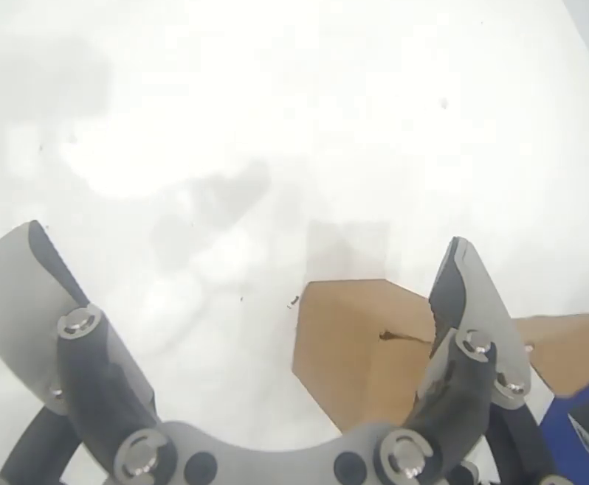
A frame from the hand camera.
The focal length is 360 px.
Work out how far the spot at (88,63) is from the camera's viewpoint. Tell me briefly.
Around 175 mm.
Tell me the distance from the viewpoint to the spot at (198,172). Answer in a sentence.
It's 216 mm away.
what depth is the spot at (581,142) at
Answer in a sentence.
That's 412 mm.
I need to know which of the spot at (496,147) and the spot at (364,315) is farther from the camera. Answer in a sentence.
The spot at (496,147) sits farther back.
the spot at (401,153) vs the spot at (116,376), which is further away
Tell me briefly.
The spot at (401,153), I'd say.
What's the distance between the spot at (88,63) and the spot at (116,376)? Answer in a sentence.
My estimate is 176 mm.
